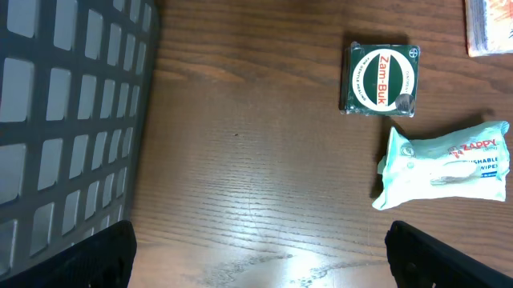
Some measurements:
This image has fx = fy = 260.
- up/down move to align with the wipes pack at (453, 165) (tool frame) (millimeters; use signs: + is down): 43
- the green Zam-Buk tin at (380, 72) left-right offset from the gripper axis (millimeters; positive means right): 110
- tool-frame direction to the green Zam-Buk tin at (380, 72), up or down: up
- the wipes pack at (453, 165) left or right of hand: right
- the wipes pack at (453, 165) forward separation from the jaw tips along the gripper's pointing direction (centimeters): 12.3
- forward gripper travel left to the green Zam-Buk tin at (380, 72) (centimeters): 16.6
